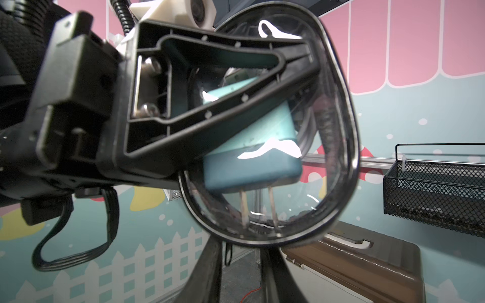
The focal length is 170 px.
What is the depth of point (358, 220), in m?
0.57
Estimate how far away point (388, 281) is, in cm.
37.7
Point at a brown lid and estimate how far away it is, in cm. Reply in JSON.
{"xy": [372, 262], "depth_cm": 39.6}
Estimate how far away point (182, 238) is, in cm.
65.6
